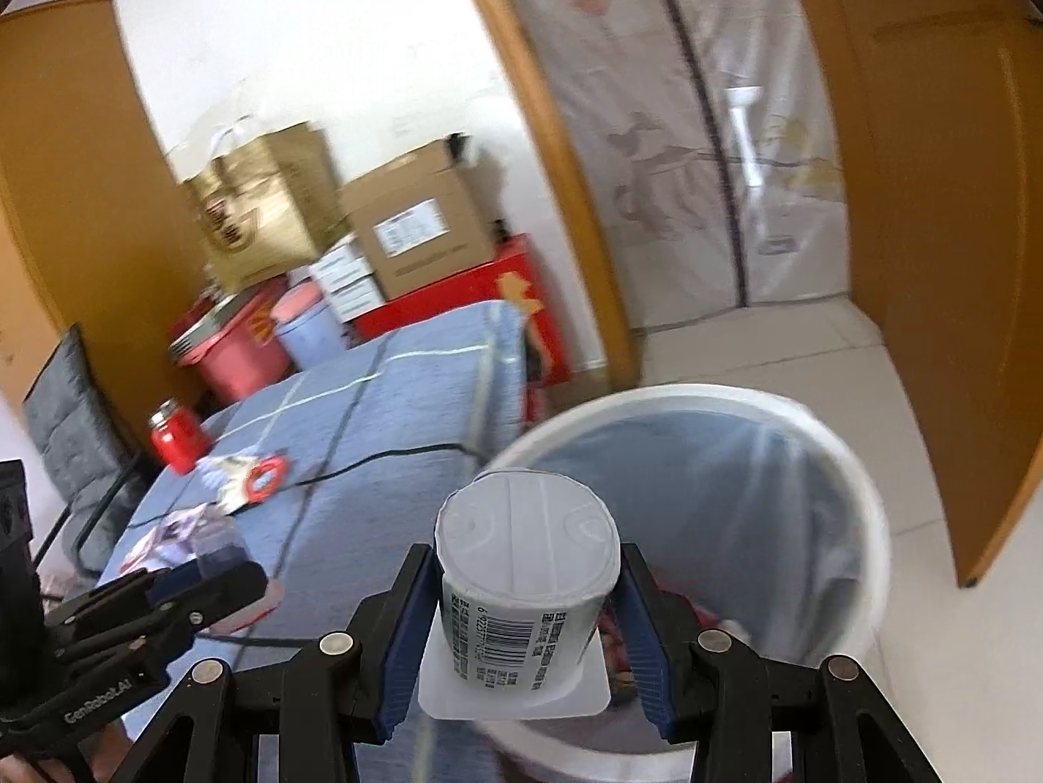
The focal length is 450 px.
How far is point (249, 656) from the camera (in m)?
0.24
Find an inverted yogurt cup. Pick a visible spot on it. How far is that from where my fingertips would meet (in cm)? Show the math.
Where the fingertips would meet: at (523, 568), depth: about 12.9 cm
Inverted yogurt cup: at (524, 575), depth: about 9.9 cm
Forward = object depth - fingertip depth = 9.9 - 12.9 = -3.0 cm
Right of the fingertips: about 0.0 cm
Down from the fingertips: about -0.7 cm
Straight-line distance = sqrt(forward^2 + right^2 + down^2) = sqrt((-3.0)^2 + 0.0^2 + (-0.7)^2) = 3.1 cm
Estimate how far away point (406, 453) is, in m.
0.35
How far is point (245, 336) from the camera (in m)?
0.90
